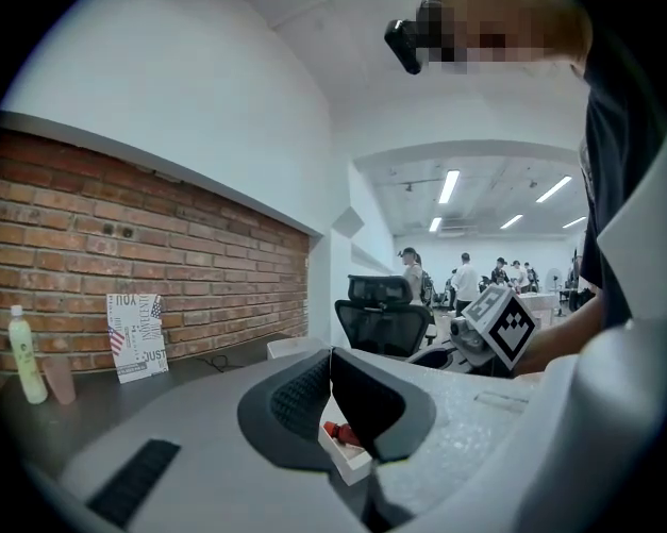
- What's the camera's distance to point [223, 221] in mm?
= 654
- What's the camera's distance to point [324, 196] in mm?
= 1254
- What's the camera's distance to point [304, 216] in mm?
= 1005
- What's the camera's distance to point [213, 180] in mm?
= 479
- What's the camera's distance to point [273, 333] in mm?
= 905
